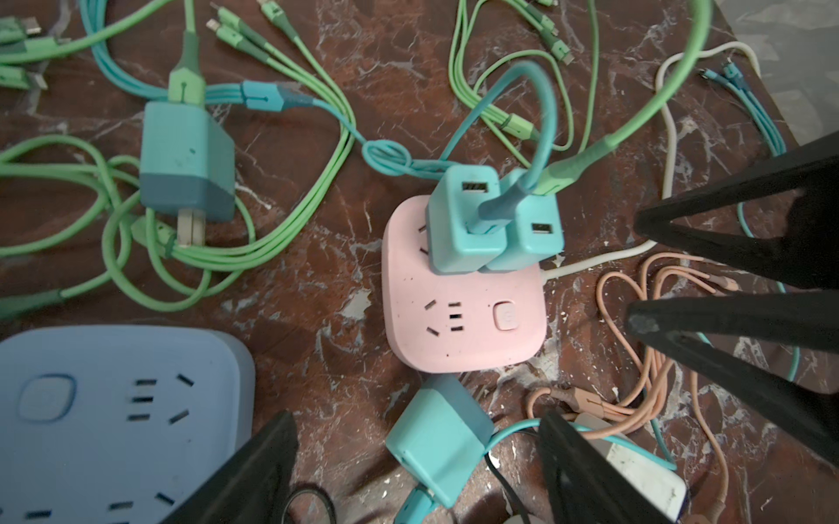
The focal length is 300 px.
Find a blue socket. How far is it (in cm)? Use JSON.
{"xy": [113, 408], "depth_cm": 11.9}
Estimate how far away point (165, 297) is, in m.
0.159
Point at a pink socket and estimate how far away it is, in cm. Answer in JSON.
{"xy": [463, 326], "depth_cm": 16.6}
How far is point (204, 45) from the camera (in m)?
0.195
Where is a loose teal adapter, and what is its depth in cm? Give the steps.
Location: (436, 436)
Edges: (392, 429), (469, 477)
Apparent span = sqrt((469 - 392)**2 + (477 - 429)**2) = 91 px
True span ~ 4.5 cm
Depth = focal length * true span / apparent span = 300 * 4.5 / 91 = 14.8 cm
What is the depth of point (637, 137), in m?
0.287
